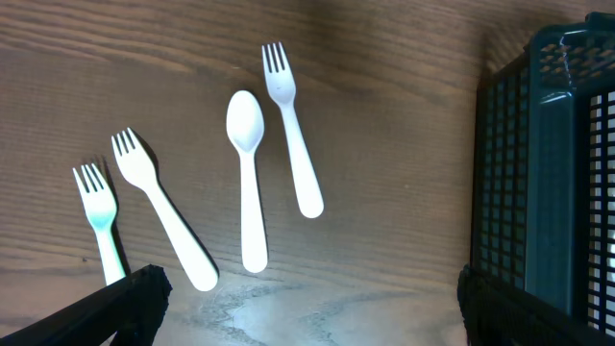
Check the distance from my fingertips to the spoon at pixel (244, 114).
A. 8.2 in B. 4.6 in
A
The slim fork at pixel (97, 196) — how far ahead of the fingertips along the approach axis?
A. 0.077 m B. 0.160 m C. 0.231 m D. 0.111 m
B
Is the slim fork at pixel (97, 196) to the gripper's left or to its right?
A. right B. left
B
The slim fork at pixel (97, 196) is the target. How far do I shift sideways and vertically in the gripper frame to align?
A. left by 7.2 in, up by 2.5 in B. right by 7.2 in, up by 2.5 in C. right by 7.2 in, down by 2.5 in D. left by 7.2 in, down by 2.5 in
D
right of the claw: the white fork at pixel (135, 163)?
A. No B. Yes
A
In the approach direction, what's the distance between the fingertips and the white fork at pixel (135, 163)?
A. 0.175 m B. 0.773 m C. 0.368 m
A
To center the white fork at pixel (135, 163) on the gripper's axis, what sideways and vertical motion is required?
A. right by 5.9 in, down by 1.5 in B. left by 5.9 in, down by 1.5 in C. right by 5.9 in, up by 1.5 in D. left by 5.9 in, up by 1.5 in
B
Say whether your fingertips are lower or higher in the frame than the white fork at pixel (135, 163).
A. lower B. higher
A
